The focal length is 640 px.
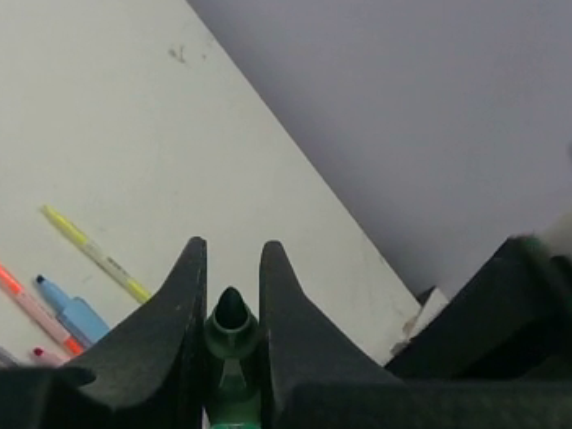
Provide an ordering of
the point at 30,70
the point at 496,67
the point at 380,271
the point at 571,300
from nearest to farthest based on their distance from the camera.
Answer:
the point at 571,300 → the point at 30,70 → the point at 496,67 → the point at 380,271

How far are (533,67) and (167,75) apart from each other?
41.8cm

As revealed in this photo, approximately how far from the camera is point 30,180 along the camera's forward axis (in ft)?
1.70

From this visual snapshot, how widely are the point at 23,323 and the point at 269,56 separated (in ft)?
1.72

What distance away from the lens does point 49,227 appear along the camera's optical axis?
509 mm

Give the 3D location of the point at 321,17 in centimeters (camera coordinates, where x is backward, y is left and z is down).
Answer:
(-80.7, -4.6, -25.4)

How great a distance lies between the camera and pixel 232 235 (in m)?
0.66

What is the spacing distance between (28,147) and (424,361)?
1.429 feet

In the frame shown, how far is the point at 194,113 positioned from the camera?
2.360ft

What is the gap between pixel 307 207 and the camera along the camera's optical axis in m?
0.78

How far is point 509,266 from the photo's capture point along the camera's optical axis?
19.2 centimetres

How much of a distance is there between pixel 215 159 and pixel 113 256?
204mm

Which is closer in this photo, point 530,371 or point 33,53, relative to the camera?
point 530,371

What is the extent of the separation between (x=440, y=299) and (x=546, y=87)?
1.008 feet

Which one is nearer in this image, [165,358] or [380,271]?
[165,358]

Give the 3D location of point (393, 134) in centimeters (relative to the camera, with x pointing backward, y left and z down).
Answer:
(-82.1, -13.9, -10.4)

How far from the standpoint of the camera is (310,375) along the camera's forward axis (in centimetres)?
7.7

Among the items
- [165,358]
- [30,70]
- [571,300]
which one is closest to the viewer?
[165,358]

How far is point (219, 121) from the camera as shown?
745 millimetres

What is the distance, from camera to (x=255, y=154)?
0.76 m

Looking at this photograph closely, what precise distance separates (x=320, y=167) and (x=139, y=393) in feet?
2.70

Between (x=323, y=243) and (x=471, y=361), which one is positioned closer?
(x=471, y=361)

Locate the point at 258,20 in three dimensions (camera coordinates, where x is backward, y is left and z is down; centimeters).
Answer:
(-84.6, 3.8, -26.3)
